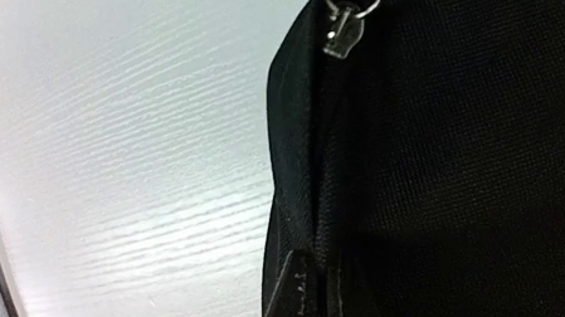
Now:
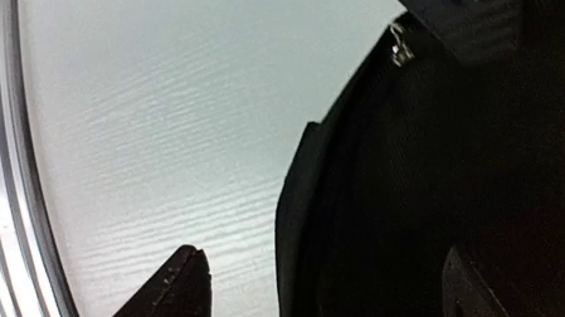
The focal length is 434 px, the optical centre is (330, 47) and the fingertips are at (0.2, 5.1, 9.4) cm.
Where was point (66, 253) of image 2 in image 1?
[12, 280]
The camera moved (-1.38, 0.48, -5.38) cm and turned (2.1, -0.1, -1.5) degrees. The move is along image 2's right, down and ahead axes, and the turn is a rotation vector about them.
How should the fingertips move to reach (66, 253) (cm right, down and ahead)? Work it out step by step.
In image 1: (12, 280)
Lens distortion: too large to triangulate
Depth: about 23.9 cm
Right of the camera: about -18.3 cm
Down from the camera: about 14.3 cm
From the fingertips = (right, down, depth) - fingertips = (-18.3, 14.3, 23.9) - (0.2, 5.1, 9.4) = (-18.5, 9.2, 14.5) cm
Between the fingers? no
